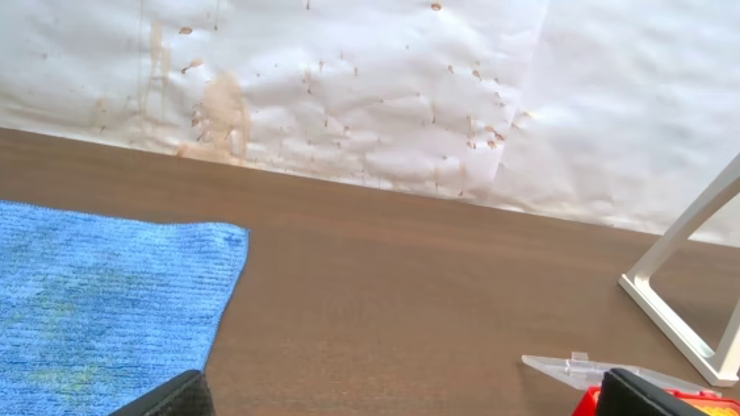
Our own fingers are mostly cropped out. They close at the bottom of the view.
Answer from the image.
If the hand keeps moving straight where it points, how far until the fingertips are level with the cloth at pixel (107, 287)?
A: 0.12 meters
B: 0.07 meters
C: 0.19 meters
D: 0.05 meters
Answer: C
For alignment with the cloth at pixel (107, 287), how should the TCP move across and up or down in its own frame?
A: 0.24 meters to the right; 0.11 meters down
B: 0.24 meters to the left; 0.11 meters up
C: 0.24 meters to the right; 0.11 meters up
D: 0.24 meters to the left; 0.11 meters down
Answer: D
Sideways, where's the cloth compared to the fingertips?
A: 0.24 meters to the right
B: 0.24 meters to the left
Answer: B
